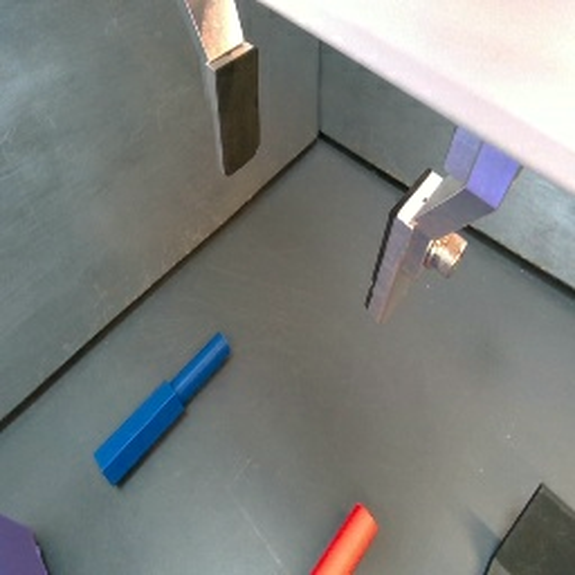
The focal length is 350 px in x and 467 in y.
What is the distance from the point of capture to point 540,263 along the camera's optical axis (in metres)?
0.283

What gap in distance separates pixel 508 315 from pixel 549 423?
66 millimetres

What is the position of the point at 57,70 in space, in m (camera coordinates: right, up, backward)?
(-0.170, 0.125, -0.264)

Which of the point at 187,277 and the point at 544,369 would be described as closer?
the point at 544,369

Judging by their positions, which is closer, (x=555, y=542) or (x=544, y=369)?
(x=555, y=542)

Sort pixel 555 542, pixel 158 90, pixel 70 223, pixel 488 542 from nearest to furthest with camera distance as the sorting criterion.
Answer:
pixel 555 542 → pixel 488 542 → pixel 70 223 → pixel 158 90

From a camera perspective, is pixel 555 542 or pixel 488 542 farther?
pixel 488 542

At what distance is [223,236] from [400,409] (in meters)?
0.192

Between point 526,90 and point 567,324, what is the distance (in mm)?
276

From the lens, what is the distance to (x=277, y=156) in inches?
14.31

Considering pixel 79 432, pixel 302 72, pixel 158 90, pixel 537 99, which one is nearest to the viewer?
pixel 537 99

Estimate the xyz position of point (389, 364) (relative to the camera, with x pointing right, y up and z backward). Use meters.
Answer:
(0.080, -0.041, -0.258)

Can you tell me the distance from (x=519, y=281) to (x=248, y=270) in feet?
0.746

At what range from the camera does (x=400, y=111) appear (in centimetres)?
34.6

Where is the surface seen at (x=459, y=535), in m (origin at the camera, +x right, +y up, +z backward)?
(0.104, -0.107, -0.202)

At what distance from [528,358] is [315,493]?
0.568 ft

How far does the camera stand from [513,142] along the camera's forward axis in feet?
0.203

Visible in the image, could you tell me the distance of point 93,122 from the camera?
27.7 cm

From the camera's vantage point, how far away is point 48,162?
261 millimetres

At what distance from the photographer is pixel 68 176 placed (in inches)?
10.54

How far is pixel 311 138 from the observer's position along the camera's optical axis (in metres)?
0.387

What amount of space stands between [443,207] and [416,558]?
0.550 ft

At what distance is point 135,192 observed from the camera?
293 mm
